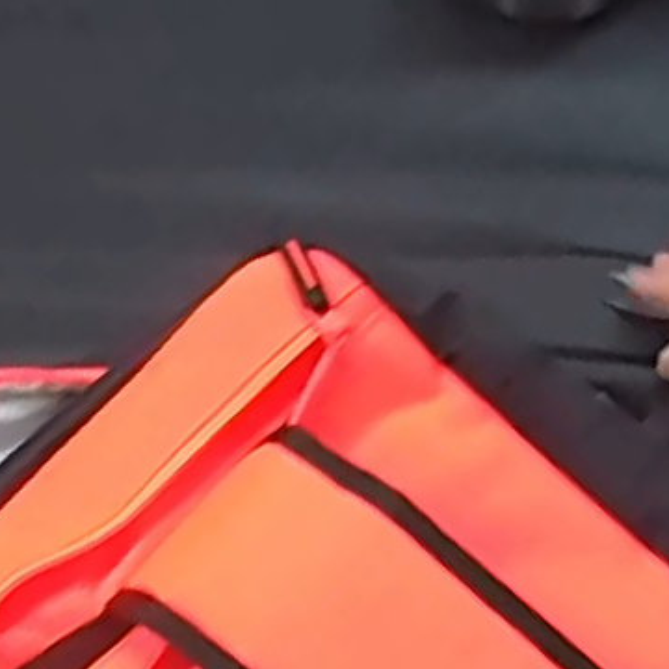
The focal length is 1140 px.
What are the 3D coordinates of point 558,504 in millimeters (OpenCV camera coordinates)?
(81, 61, 409)

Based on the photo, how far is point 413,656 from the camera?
1.117 feet

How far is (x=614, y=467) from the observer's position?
41.7cm

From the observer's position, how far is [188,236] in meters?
0.542

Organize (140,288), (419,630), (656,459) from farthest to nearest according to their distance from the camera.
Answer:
(140,288) > (656,459) > (419,630)

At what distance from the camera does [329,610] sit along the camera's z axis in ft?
1.131

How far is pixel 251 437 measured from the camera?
411 mm

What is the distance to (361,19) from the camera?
2.206ft

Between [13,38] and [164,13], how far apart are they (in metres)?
0.102

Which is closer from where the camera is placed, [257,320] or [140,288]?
[257,320]

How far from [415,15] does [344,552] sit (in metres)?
0.394

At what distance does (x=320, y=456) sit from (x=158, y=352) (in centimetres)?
8.8

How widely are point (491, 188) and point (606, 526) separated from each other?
0.197 meters

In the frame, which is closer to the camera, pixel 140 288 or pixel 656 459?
pixel 656 459

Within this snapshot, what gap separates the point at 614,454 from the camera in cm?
41.8

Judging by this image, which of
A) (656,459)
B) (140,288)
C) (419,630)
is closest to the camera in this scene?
(419,630)

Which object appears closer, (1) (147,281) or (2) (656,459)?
(2) (656,459)

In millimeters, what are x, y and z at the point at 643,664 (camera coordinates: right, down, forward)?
(98, 104, 357)

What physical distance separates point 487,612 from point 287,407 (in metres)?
0.108

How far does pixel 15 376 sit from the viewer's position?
17.34 inches

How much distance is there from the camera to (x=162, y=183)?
21.99 inches

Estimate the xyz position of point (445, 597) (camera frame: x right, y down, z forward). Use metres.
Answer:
(0.034, 0.081, 0.348)

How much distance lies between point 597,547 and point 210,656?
143mm
